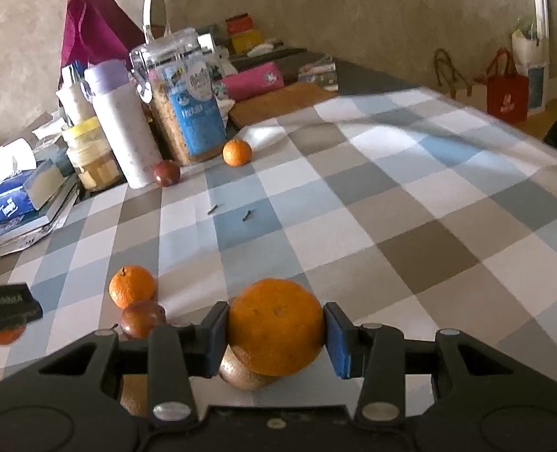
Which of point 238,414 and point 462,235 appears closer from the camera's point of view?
point 238,414

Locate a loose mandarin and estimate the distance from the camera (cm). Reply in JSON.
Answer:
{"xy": [131, 285], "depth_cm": 27.6}

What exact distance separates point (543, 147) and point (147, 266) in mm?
468

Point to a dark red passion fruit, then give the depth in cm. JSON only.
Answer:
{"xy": [142, 318], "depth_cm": 23.9}

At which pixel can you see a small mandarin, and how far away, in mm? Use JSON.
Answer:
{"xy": [236, 152], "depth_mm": 449}

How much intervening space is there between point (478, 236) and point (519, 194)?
0.081 meters

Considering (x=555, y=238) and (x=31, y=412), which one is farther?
(x=555, y=238)

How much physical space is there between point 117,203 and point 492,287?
1.537 feet

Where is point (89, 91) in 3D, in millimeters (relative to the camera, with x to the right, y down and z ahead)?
(-252, -180, 403)

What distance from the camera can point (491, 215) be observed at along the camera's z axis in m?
0.273

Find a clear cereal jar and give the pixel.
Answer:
(186, 111)

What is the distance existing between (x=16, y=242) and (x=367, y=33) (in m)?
1.652

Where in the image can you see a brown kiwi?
(243,375)

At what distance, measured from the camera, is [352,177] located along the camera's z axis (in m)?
0.374

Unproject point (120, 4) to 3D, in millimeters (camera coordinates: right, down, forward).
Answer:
(-675, -946, 1195)

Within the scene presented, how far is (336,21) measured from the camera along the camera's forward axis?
4.732 ft

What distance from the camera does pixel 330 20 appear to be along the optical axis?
1.436 meters

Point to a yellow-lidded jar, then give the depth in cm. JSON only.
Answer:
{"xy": [90, 159], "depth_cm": 49.5}

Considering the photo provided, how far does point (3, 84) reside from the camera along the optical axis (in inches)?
47.28

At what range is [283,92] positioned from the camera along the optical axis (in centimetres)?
62.5

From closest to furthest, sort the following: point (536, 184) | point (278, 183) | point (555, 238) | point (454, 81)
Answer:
point (555, 238) < point (536, 184) < point (278, 183) < point (454, 81)

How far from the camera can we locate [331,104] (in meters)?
0.528

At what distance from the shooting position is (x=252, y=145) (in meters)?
0.492
